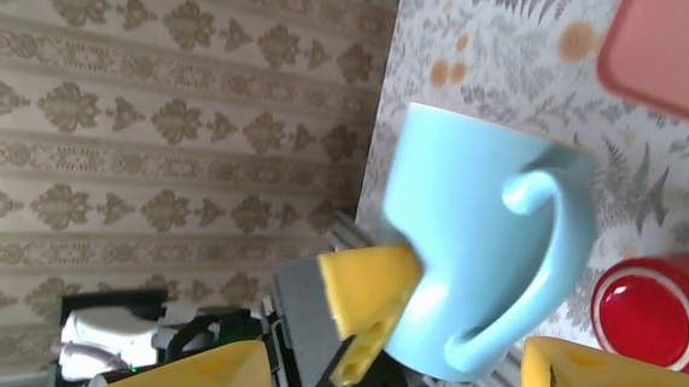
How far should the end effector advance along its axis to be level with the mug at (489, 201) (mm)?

76 mm

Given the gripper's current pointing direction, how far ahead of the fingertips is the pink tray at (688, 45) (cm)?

31.1 cm

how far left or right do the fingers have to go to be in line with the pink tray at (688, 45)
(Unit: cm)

23.9 cm to the right

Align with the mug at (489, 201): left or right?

right

